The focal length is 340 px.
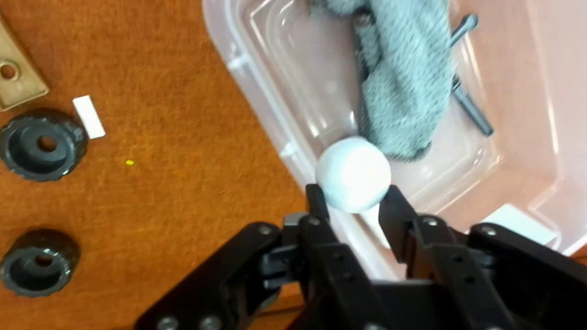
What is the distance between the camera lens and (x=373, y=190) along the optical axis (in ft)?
0.518

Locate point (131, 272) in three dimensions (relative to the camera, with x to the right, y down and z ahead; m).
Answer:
(-0.183, 0.119, 0.380)

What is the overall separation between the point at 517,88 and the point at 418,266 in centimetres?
34.9

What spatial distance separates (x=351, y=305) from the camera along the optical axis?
77mm

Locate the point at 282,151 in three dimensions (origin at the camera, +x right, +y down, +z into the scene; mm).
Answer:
(-8, -10, 228)

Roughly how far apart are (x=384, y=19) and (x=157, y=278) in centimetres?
36.3

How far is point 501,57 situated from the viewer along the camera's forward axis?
367 mm

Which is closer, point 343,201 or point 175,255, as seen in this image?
point 343,201

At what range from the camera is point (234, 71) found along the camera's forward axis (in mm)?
202

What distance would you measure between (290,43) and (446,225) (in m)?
0.259

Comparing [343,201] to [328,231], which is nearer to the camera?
[328,231]

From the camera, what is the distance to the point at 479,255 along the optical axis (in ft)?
0.378

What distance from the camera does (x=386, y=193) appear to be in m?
0.160

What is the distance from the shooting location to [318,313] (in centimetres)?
8.5

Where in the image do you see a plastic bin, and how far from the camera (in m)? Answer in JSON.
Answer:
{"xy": [257, 96], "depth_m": 0.210}

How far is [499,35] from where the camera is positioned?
0.351 m

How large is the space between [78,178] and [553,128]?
0.500 m

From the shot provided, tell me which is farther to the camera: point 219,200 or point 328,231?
point 219,200
